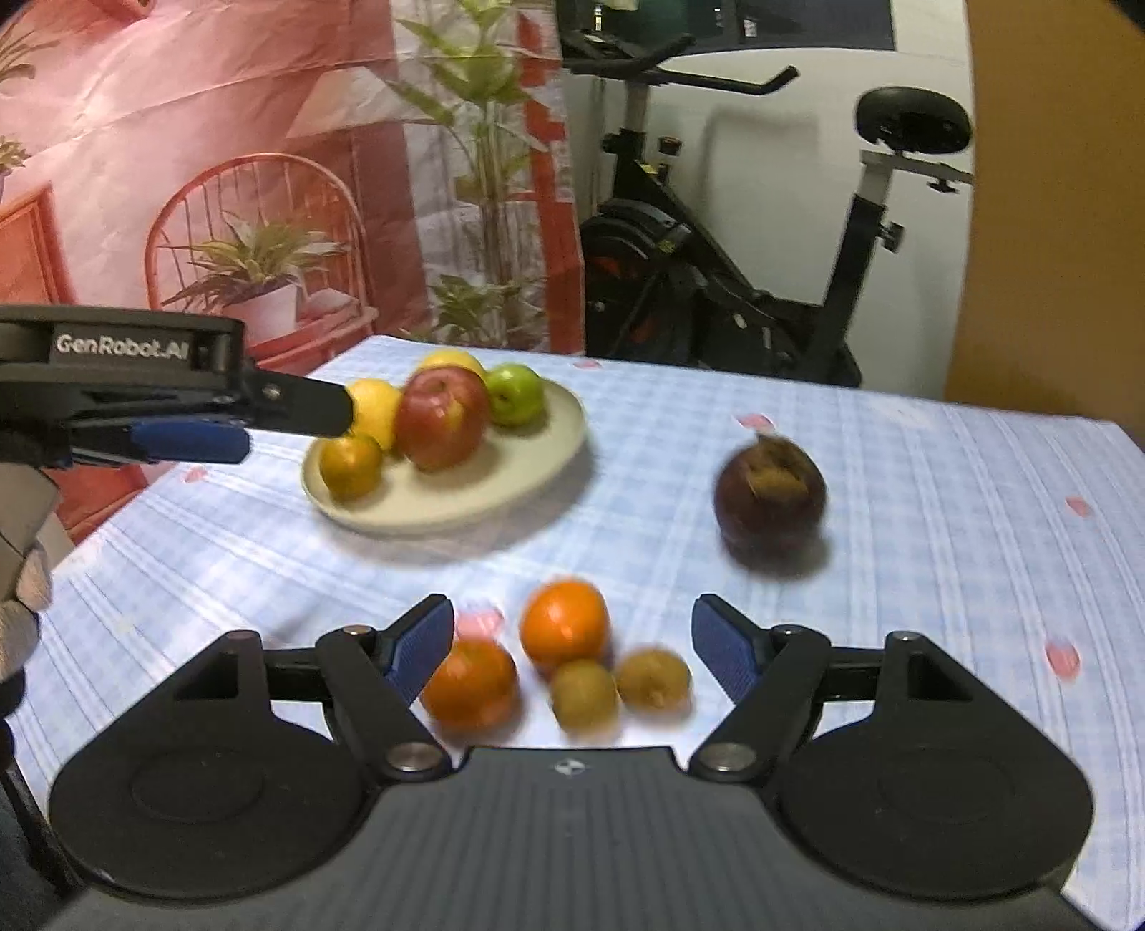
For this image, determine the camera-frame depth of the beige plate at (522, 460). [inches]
13.7 in.
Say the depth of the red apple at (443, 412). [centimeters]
31.2 cm.
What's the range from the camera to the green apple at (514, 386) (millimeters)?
361 mm.
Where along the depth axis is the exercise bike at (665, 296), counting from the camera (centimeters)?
114.8 cm.
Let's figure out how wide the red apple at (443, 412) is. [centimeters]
6.0 cm.
